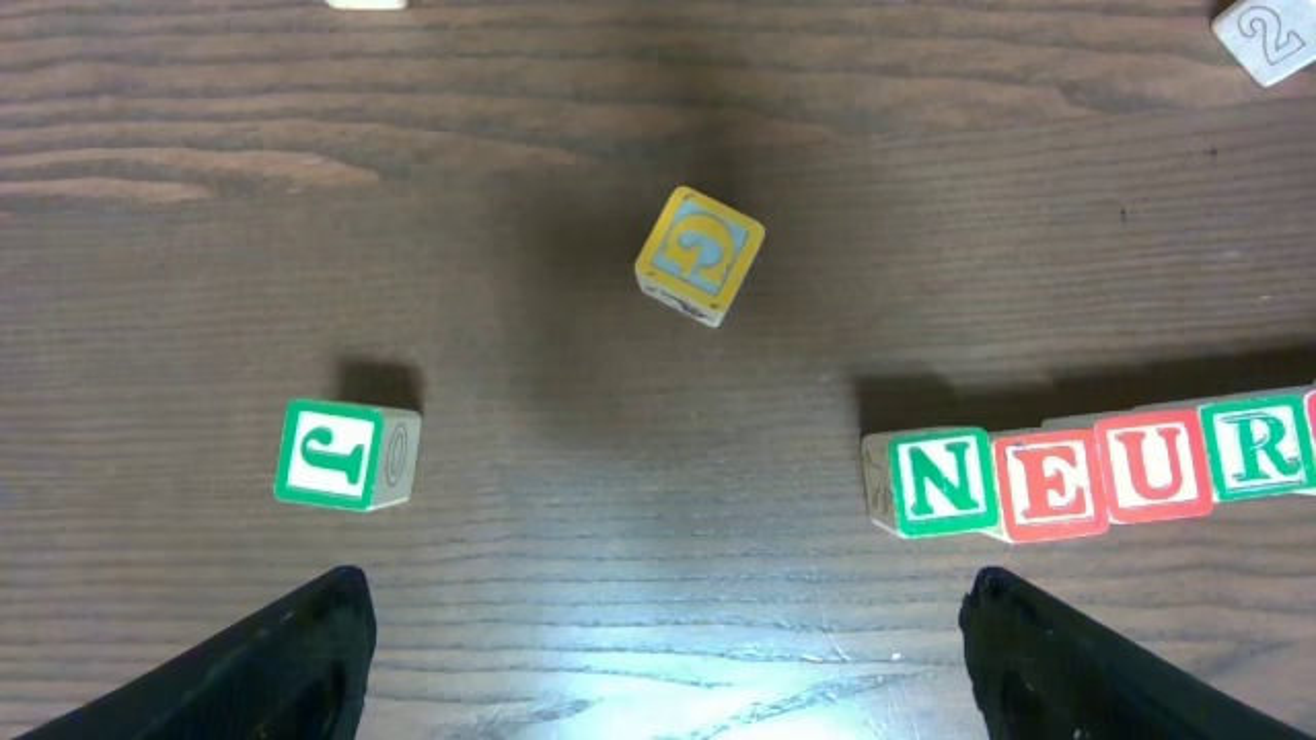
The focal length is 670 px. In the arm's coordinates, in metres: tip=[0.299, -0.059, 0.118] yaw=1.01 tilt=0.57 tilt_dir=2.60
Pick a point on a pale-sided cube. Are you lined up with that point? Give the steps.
Pale-sided cube: at (350, 451)
Spot straight below the gripper: (663, 515)
Offset right in the image ~ -0.093 m
Offset up in the image ~ 0.020 m
Image right, in the arm's axes = (cos(yaw), sin(yaw)) = (cos(1.01), sin(1.01)) = (0.532, 0.847)
Image up, in the arm's axes = (-sin(yaw), cos(yaw)) = (-0.847, 0.532)
Move = offset right * image right + offset up * image up = -0.093 * (0.532, 0.847) + 0.020 * (-0.847, 0.532) = (-0.066, -0.068) m
New position = tip + move = (0.299, -0.059) + (-0.066, -0.068) = (0.233, -0.127) m
Distance to move = sqrt((-0.066)**2 + (-0.068)**2) = 0.095 m
Lined up (within 0.02 m)? 0.095 >= 0.02, so no
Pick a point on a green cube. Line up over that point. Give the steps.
Green cube: at (1259, 432)
Spot straight below the gripper: (663, 515)
Offset right in the image ~ 0.170 m
Offset up in the image ~ 0.028 m
Image right, in the arm's axes = (cos(yaw), sin(yaw)) = (cos(1.01), sin(1.01)) = (0.532, 0.847)
Image up, in the arm's axes = (-sin(yaw), cos(yaw)) = (-0.847, 0.532)
Move = offset right * image right + offset up * image up = 0.170 * (0.532, 0.847) + 0.028 * (-0.847, 0.532) = (0.067, 0.159) m
New position = tip + move = (0.299, -0.059) + (0.067, 0.159) = (0.366, 0.100) m
Distance to move = sqrt(0.067**2 + 0.159**2) = 0.173 m
Lined up before moving (within 0.02 m)? 0.173 >= 0.02, so no
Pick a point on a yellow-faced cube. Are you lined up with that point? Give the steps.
Yellow-faced cube: at (702, 247)
Spot straight below the gripper: (663, 515)
Offset right in the image ~ 0.011 m
Offset up in the image ~ 0.081 m
Image right, in the arm's axes = (cos(yaw), sin(yaw)) = (cos(1.01), sin(1.01)) = (0.532, 0.847)
Image up, in the arm's axes = (-sin(yaw), cos(yaw)) = (-0.847, 0.532)
Move = offset right * image right + offset up * image up = 0.011 * (0.532, 0.847) + 0.081 * (-0.847, 0.532) = (-0.063, 0.052) m
New position = tip + move = (0.299, -0.059) + (-0.063, 0.052) = (0.236, -0.007) m
Distance to move = sqrt((-0.063)**2 + 0.052**2) = 0.082 m
Lined up (within 0.02 m)? 0.082 >= 0.02, so no
